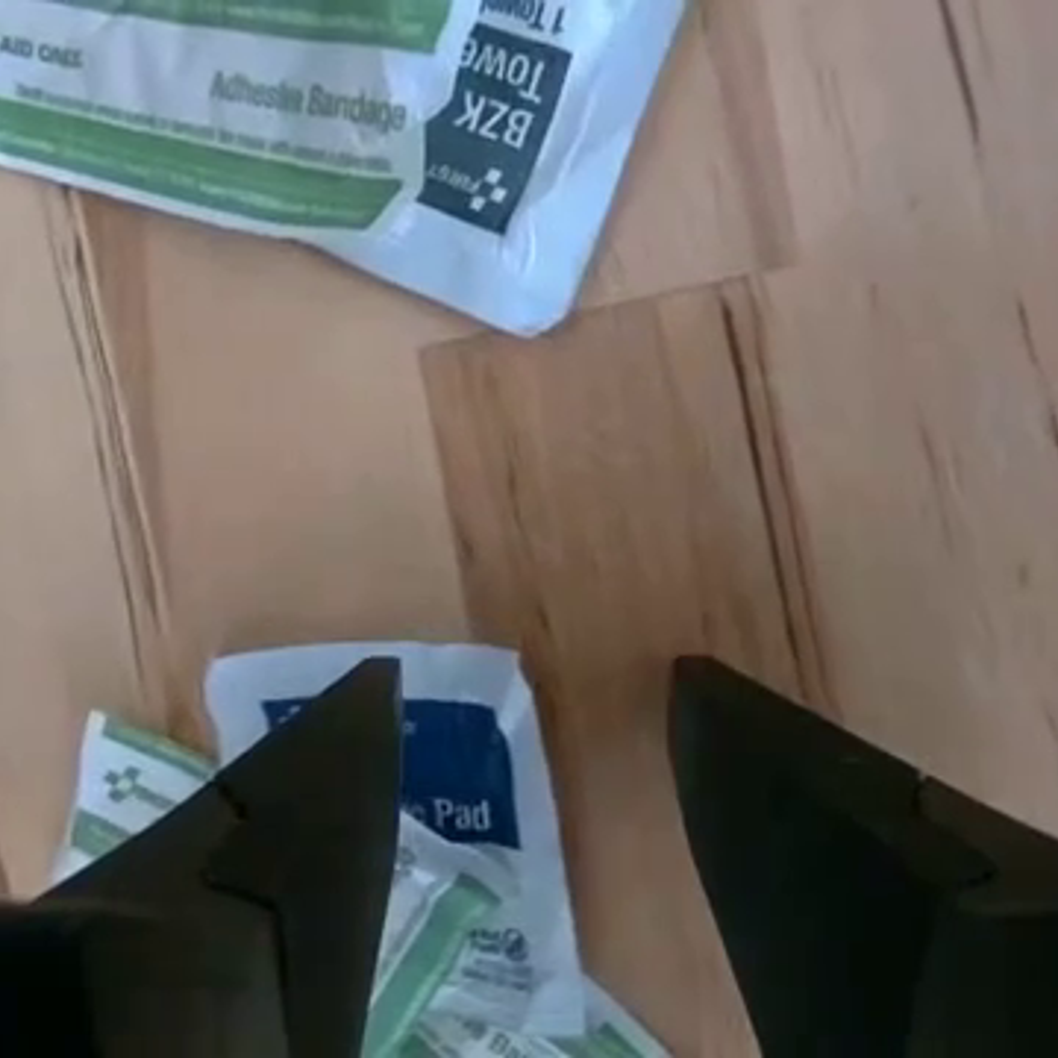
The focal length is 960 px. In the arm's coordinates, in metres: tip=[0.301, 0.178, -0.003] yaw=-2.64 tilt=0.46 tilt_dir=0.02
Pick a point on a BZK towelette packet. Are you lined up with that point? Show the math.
BZK towelette packet: pixel (515, 245)
Where the gripper would land: (566, 681)
Gap right in the image ≈ -0.005 m
Gap up in the image ≈ 0.049 m
Image right, in the arm's axes = (cos(yaw), sin(yaw)) = (cos(-2.64), sin(-2.64)) = (-0.877, -0.481)
Image up, in the arm's axes = (-sin(yaw), cos(yaw)) = (0.481, -0.877)
Move = gap right × image right + gap up × image up = -0.005 × (-0.877, -0.481) + 0.049 × (0.481, -0.877) = (0.028, -0.041) m
Target = tip + move = (0.301, 0.178) + (0.028, -0.041) = (0.329, 0.137) m
Distance to move = √(0.028² + (-0.041)²) = 0.050 m
Lined up (within 0.02 m)? 0.050 ≥ 0.02, so no
